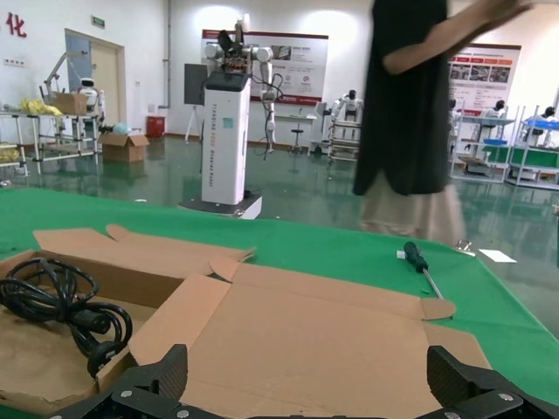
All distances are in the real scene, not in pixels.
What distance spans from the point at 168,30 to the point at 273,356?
7.898 metres

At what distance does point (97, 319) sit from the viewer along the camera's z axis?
1.139 feet

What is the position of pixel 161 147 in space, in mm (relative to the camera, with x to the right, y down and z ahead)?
(-2231, -1182, 6337)

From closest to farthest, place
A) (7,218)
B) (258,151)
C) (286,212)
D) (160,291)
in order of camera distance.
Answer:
1. (160,291)
2. (7,218)
3. (286,212)
4. (258,151)

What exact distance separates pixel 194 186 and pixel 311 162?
2535 mm

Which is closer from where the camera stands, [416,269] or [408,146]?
[416,269]

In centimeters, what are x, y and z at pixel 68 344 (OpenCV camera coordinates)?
(-23.5, 14.7, 37.4)

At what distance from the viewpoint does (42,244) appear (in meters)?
0.485

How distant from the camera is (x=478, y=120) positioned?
562.3cm

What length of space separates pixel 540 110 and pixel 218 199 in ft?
19.789

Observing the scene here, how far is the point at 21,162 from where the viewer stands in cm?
391.2

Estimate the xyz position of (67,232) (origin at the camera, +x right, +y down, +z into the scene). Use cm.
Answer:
(-35.8, 3.5, 56.8)

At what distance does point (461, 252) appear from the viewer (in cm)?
73.2

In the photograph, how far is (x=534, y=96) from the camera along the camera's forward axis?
19.197ft

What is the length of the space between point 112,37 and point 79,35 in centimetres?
59.7

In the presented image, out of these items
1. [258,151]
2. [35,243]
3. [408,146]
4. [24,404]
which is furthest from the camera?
[258,151]

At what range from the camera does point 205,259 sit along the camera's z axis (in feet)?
1.745

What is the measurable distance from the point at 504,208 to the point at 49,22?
672.7 centimetres

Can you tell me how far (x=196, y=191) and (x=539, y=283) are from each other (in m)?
3.274

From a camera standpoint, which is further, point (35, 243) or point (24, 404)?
point (35, 243)

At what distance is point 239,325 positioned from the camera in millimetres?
354

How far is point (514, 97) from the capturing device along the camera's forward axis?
5.910 meters

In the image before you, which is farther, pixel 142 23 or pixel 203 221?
pixel 142 23
